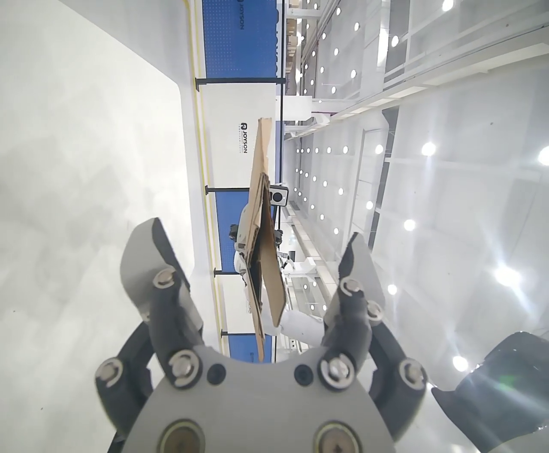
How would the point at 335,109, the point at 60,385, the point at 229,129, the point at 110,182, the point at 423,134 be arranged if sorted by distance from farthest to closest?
the point at 335,109
the point at 423,134
the point at 229,129
the point at 110,182
the point at 60,385

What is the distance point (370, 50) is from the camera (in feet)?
15.052

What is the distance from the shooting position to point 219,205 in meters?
3.360

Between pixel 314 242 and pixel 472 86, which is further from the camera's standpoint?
pixel 314 242

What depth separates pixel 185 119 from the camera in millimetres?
2338

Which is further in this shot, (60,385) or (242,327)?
(242,327)

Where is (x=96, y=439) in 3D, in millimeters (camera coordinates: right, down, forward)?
(-241, 304, 258)

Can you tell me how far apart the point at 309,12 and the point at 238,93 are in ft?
14.170

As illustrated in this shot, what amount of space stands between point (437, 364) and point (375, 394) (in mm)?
5496

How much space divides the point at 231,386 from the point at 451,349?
5306 millimetres

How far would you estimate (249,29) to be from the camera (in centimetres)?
244.3

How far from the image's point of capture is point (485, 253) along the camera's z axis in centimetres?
307.5

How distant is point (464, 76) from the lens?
310.7cm

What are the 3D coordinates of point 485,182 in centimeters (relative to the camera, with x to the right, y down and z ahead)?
(360.3, -77.0, 304.5)

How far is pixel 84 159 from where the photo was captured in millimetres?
257

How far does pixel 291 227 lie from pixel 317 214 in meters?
1.097

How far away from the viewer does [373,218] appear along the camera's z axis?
17.388ft
